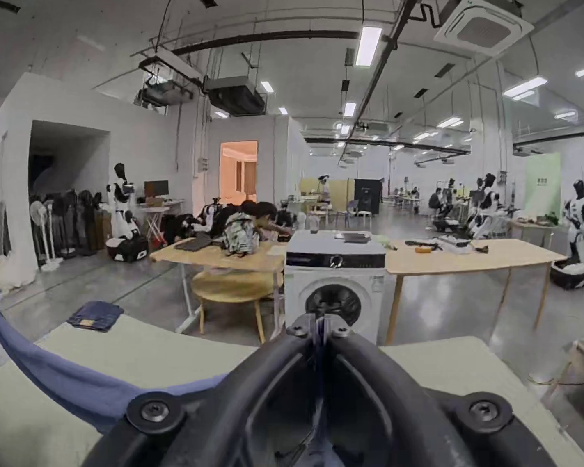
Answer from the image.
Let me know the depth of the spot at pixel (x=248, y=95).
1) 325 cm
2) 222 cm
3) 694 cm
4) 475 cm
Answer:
4) 475 cm
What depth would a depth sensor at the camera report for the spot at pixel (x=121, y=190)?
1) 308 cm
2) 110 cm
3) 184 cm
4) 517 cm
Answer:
1) 308 cm
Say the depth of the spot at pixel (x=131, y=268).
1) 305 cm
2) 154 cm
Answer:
1) 305 cm
